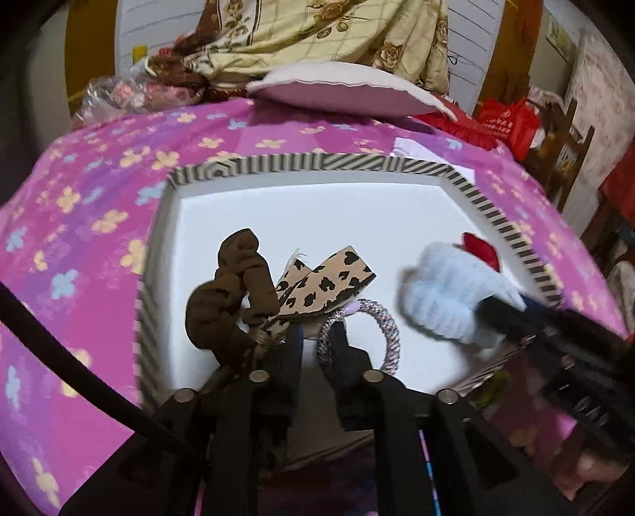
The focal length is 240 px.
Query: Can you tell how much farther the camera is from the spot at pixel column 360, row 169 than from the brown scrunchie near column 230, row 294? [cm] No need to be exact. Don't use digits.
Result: fourteen centimetres
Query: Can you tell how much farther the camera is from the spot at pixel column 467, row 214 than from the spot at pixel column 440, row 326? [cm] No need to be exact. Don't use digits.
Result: thirteen centimetres
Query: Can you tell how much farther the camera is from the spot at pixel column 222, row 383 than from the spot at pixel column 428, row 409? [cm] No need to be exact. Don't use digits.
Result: four centimetres
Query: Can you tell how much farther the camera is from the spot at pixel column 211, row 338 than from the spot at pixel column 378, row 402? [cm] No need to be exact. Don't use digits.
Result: three centimetres
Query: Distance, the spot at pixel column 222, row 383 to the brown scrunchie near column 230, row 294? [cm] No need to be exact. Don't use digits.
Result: five centimetres
